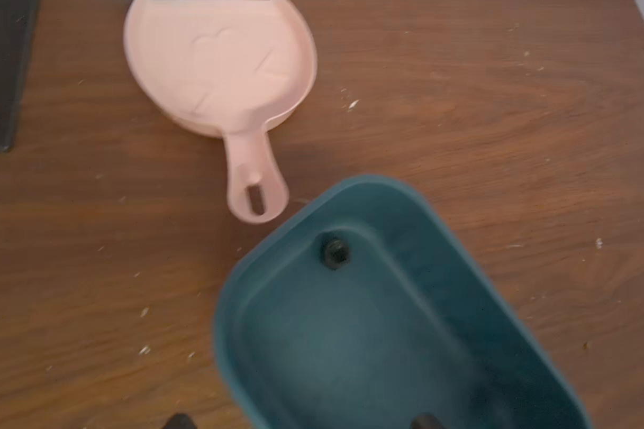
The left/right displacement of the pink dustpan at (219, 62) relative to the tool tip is 6.7 cm to the left.
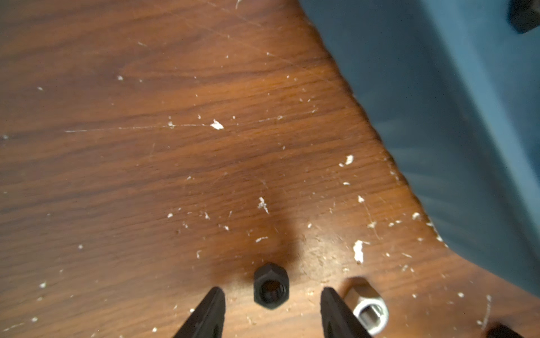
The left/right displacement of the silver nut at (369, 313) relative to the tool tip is 6.2 cm to the right.
